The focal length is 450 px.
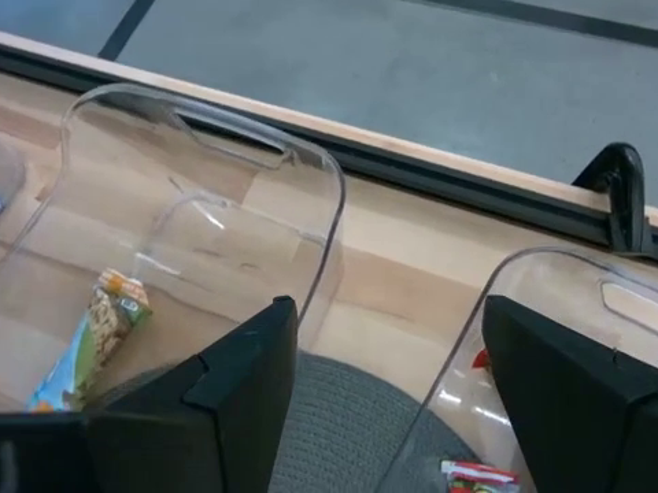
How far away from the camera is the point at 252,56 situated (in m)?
1.460

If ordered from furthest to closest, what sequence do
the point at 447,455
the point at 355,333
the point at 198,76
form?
the point at 198,76 → the point at 355,333 → the point at 447,455

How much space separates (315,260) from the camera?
0.321 metres

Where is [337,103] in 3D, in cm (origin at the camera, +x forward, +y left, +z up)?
(135.9, -2.8, 43.6)

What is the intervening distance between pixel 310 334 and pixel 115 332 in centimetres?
12.5

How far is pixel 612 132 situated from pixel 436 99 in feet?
1.666

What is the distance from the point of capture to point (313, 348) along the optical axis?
0.984 feet

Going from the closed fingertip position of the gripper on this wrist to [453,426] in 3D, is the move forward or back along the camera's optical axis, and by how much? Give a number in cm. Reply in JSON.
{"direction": "forward", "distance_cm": 16.2}

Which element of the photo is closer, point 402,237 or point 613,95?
point 402,237

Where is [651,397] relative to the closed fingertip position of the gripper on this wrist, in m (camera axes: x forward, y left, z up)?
(-0.051, -0.026, -0.002)

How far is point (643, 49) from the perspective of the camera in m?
1.295

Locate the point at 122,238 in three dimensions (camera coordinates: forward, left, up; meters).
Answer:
(0.348, 0.156, 0.006)

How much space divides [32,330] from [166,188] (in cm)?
13.9

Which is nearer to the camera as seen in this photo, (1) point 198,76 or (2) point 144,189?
(2) point 144,189

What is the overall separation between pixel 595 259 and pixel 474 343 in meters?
0.103

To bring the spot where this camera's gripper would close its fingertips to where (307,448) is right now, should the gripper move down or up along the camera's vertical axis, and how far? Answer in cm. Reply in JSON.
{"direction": "down", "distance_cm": 10.7}

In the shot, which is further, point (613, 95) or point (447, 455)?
point (613, 95)

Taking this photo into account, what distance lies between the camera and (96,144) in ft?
1.253

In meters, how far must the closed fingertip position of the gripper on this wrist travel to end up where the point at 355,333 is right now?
0.195

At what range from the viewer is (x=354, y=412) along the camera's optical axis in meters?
0.280

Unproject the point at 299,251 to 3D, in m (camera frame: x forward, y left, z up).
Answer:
(0.325, 0.021, -0.003)

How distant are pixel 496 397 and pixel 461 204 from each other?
134 mm

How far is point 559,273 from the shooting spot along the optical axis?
0.293 metres

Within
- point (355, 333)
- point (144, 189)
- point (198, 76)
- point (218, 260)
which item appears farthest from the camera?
point (198, 76)

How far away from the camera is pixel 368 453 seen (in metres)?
0.271

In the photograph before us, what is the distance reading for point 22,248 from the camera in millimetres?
357

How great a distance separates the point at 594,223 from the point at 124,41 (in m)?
1.677
